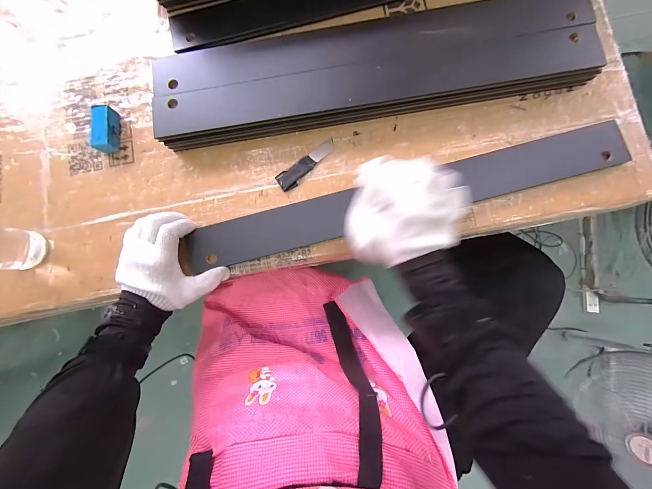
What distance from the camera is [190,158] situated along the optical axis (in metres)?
0.417

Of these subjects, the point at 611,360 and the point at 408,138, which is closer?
the point at 408,138

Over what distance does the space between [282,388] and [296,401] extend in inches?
1.27

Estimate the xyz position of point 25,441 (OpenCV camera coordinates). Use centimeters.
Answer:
(-24.8, 16.3, 23.2)

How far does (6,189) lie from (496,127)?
71.2cm

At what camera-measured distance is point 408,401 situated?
0.410 metres

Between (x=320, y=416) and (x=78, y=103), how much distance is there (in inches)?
22.25

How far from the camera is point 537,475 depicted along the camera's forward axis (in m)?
0.227

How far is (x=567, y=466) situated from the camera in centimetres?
22.0

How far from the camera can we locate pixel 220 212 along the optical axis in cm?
40.6

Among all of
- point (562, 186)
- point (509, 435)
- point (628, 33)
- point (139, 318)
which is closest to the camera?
point (509, 435)

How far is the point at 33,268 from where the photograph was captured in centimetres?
39.8

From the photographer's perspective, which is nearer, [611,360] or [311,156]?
[311,156]

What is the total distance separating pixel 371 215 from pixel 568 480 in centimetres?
29.2

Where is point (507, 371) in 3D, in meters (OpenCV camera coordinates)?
(0.177, 0.124, 0.273)

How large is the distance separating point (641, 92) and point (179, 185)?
6.617 feet

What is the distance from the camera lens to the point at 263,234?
0.487 metres

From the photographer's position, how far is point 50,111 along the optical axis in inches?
16.67

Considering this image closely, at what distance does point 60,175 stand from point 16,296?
0.601 ft

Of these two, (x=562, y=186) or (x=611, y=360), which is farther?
(x=611, y=360)

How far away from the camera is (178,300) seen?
0.367 m

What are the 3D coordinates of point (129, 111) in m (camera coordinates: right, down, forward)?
(-0.297, -0.201, 0.426)

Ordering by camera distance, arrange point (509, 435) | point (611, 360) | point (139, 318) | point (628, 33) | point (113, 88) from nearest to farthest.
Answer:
point (509, 435) → point (139, 318) → point (113, 88) → point (611, 360) → point (628, 33)
